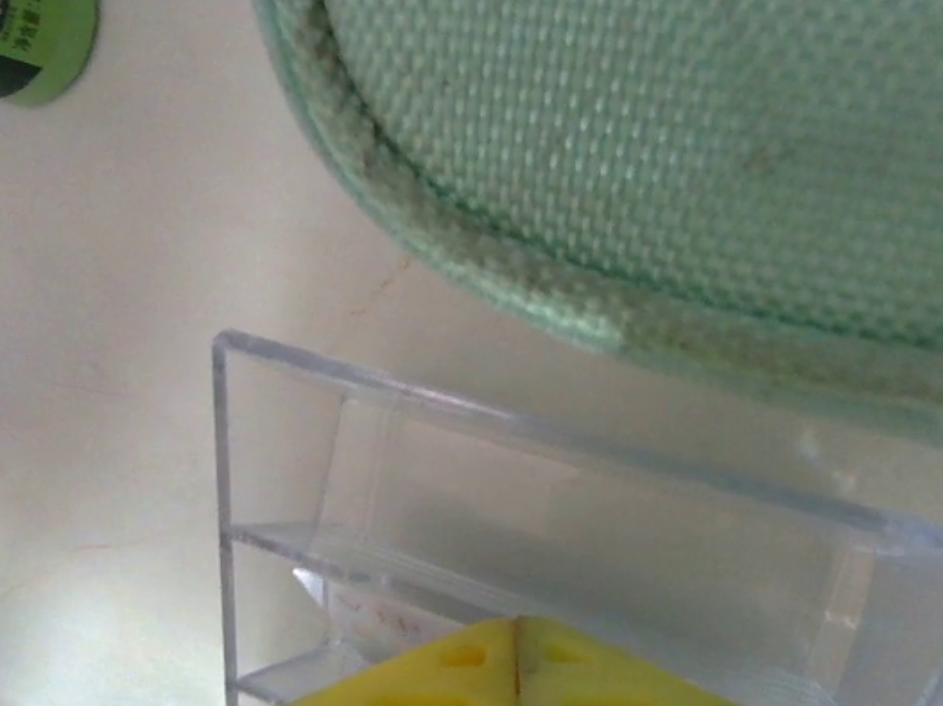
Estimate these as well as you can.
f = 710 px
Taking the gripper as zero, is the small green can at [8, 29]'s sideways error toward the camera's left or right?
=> left
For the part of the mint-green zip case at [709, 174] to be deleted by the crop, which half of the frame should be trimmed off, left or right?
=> right
